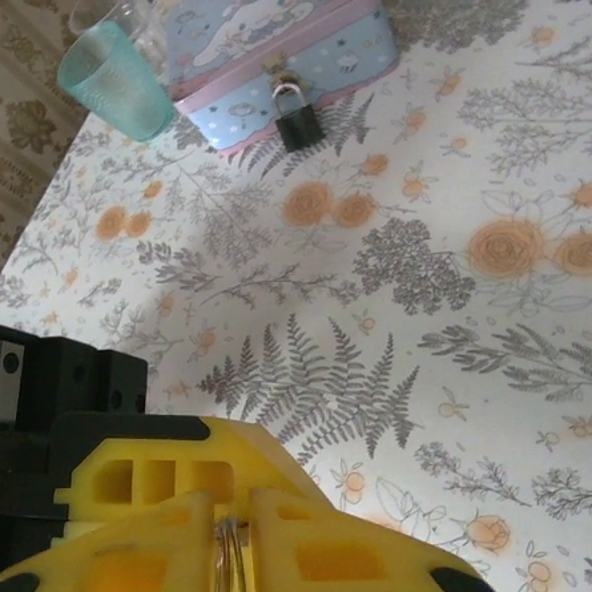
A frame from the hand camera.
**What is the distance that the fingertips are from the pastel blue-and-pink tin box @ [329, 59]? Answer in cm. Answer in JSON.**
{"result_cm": 38.8}

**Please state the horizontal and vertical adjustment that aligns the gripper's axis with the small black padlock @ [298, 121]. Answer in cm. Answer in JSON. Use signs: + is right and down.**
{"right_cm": 5.9, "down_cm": -3.9}

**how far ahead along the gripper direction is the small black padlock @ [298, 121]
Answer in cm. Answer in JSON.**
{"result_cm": 36.8}

